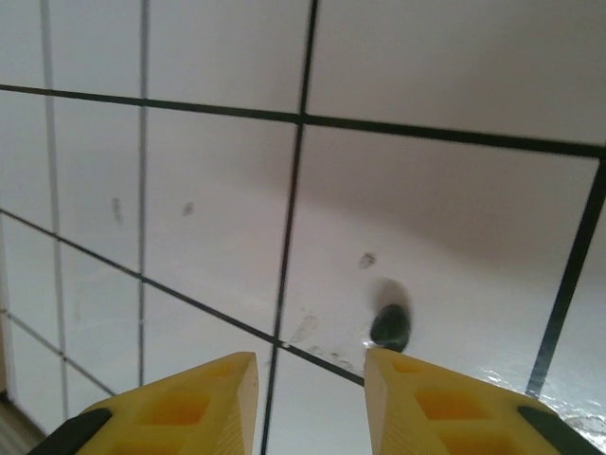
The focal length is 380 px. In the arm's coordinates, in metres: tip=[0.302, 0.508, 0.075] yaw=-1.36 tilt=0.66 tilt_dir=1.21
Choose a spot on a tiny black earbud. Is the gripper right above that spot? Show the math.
Tiny black earbud: pixel (389, 325)
Spot straight below the gripper: (389, 308)
Error right in the image ≈ 0.002 m
Error up in the image ≈ -0.006 m
Image right, in the arm's axes = (cos(yaw), sin(yaw)) = (cos(-1.36), sin(-1.36)) = (0.209, -0.978)
Image up, in the arm's axes = (-sin(yaw), cos(yaw)) = (0.978, 0.209)
Move = error right × image right + error up × image up = 0.002 × (0.209, -0.978) + (-0.006) × (0.978, 0.209) = (-0.005, -0.003) m
Goal = tip + move = (0.302, 0.508) + (-0.005, -0.003) = (0.297, 0.505) m
Distance to move = √((-0.005)² + (-0.003)²) = 0.006 m
Lined up (within 0.02 m)? 0.006 < 0.02, so yes
